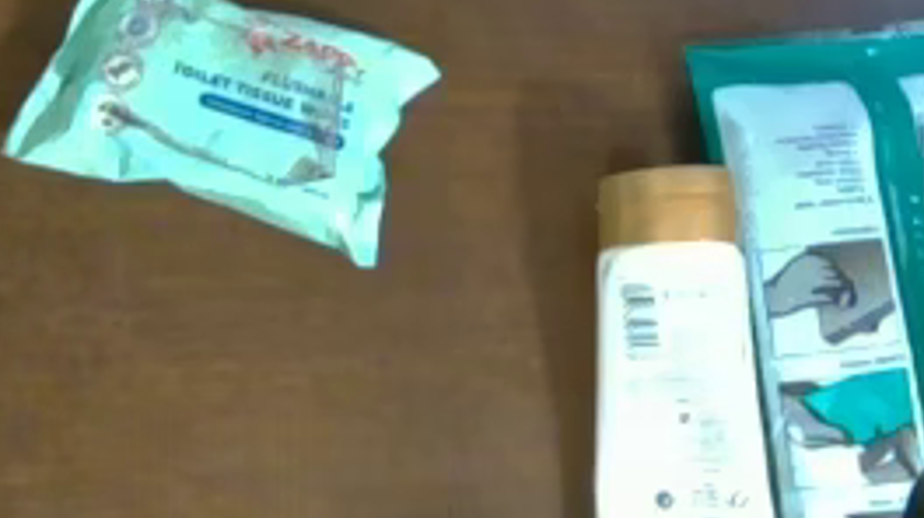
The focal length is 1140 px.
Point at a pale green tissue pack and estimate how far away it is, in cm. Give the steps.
Position in the image: (232, 103)
Edge pixels: (64, 46), (379, 151)
Apparent size = √((379 − 64)² + (151 − 46)²) = 332 px
Physical size ≈ 11.0 cm
Distance = focal length × physical size / apparent size = 1140 × 11.0 / 332 = 37.8 cm
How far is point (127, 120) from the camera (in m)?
0.367
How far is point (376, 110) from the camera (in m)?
0.387
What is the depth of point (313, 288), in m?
0.400
